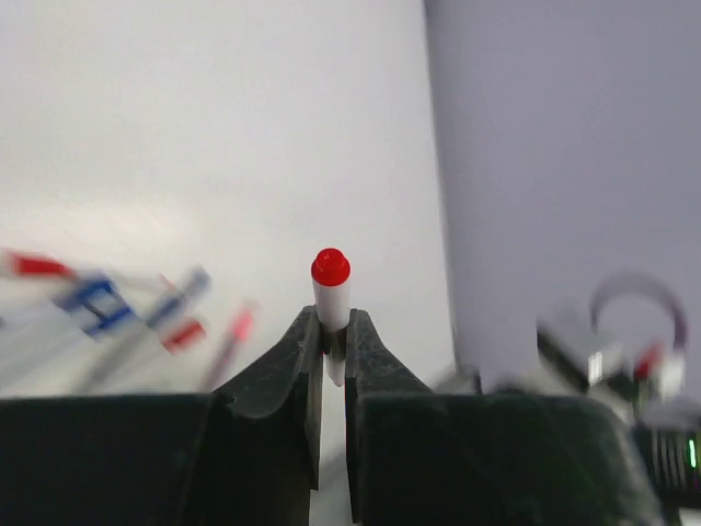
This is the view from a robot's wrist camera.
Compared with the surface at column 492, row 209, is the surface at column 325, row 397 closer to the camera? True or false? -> true
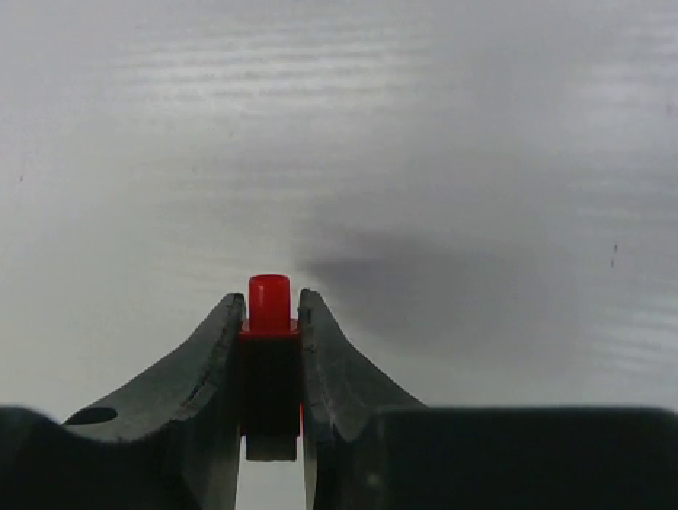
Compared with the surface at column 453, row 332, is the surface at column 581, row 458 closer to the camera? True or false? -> true
